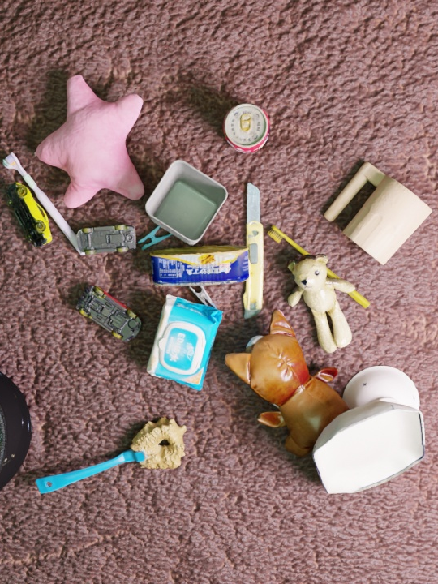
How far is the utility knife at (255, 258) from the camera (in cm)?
113.7
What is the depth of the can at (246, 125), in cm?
107.0
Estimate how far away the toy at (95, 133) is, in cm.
110.2
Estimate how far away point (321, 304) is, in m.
1.08
